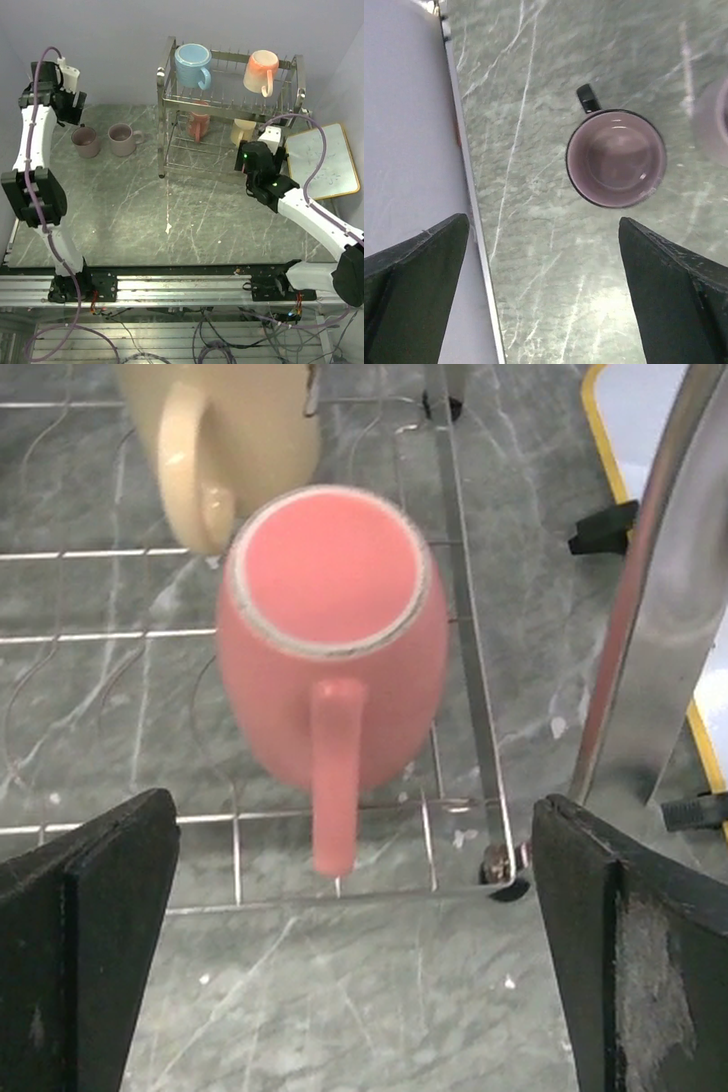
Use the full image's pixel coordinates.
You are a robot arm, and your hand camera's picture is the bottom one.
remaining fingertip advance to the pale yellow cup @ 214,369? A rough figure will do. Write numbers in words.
sixteen centimetres
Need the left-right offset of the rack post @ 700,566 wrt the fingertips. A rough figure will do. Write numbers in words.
right six centimetres
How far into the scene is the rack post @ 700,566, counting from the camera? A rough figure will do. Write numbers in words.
thirteen centimetres
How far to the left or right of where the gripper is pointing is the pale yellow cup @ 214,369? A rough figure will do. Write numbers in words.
left five centimetres
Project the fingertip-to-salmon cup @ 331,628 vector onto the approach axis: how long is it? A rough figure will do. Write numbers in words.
six centimetres
